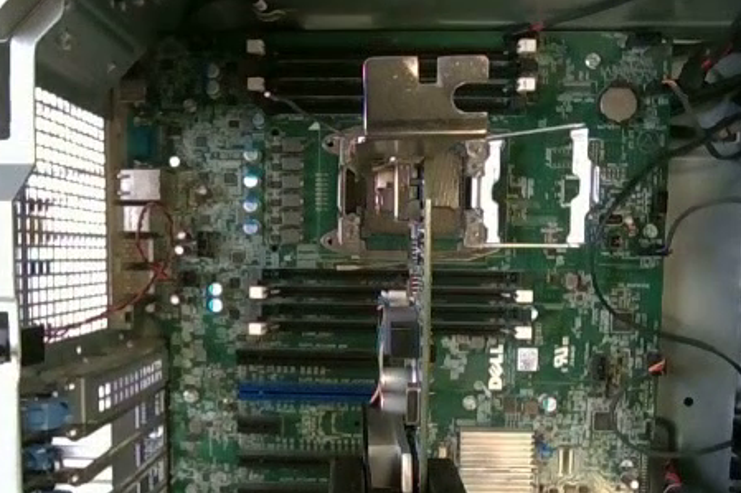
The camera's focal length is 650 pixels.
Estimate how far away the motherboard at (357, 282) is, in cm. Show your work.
True size ≈ 28.6 cm
Opposite edges: (158, 281), (660, 286)
Size in the image = √((660 − 158)² + (286 − 281)²) = 502 px
Depth = focal length × true size / size in the image = 650 × 28.6 / 502 = 37.0 cm
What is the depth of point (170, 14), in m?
0.34
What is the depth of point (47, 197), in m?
0.28
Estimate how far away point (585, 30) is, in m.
0.36
